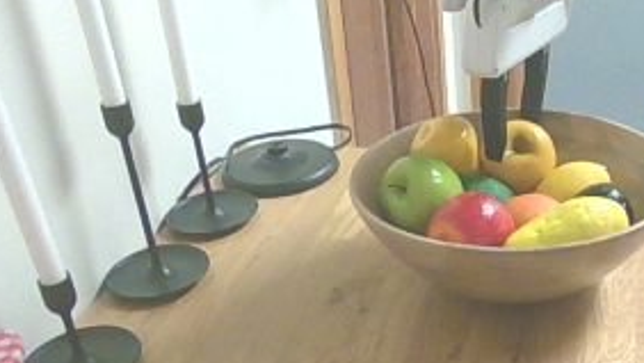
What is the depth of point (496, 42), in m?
0.806
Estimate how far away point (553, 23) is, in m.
0.925
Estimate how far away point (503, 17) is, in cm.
80.7
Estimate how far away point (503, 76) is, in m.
0.855
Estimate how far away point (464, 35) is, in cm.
81.3
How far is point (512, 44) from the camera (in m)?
0.840
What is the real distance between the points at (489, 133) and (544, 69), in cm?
11.0
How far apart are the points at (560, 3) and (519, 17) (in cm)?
10.3
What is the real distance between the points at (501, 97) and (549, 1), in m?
0.122
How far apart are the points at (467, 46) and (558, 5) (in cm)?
16.2
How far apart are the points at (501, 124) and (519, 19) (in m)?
0.102
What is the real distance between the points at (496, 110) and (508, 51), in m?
0.066
